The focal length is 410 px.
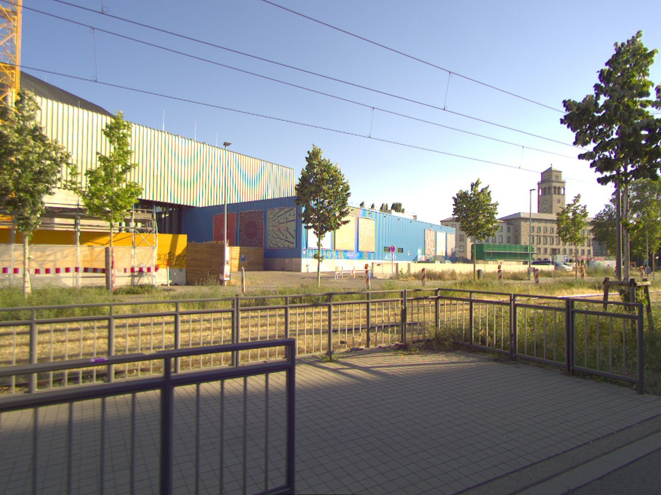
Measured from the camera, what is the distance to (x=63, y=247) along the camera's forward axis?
21.6 meters

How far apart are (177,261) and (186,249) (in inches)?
35.6

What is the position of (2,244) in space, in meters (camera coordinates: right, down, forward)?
(-16.58, -0.15, 20.17)

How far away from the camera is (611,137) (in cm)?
734

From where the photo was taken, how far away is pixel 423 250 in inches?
2811

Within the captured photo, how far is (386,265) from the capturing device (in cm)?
4209

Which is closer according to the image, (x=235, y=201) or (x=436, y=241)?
(x=235, y=201)

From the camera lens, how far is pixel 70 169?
743 inches

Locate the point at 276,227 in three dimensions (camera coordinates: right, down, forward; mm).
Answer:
(-6223, -2240, 46291)

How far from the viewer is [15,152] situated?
11.3 m

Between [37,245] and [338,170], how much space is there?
54.6 ft

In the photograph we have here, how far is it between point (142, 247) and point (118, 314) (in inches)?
589

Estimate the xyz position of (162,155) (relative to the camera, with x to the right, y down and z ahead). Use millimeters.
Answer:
(-21762, -11518, 52391)

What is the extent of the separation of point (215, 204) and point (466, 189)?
3824 centimetres

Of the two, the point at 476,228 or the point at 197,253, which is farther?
the point at 197,253

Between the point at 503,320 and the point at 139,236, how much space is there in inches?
876

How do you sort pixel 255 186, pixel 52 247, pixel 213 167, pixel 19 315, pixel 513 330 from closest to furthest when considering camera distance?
pixel 513 330, pixel 19 315, pixel 52 247, pixel 213 167, pixel 255 186

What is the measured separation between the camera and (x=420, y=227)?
7090 centimetres

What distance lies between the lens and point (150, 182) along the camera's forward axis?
5093cm

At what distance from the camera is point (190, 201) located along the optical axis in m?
58.1

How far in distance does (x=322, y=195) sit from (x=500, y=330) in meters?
11.9

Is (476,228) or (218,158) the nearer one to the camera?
(476,228)

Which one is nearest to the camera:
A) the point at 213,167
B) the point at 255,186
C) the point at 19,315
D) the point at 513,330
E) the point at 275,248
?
the point at 513,330
